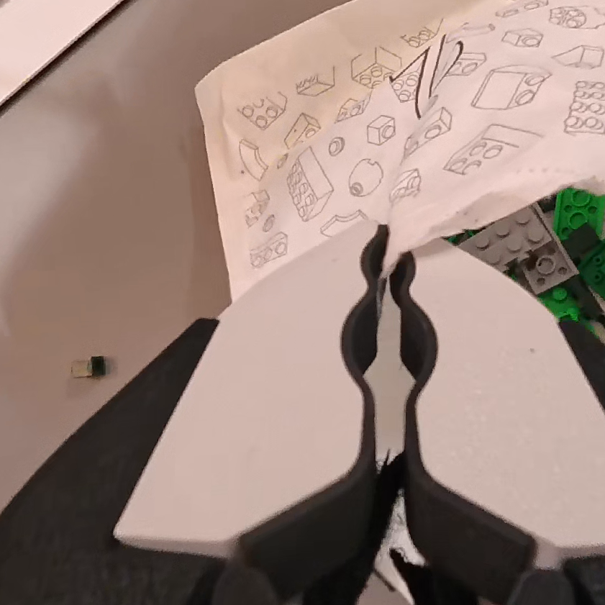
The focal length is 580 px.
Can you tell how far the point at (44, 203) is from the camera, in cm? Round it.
about 28 centimetres
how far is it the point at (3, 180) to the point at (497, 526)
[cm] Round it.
about 29 centimetres
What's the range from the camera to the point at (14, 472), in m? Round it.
about 0.28 metres
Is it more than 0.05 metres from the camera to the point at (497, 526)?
yes
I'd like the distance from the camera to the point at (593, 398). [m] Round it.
about 0.08 metres
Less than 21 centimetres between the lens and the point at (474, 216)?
yes
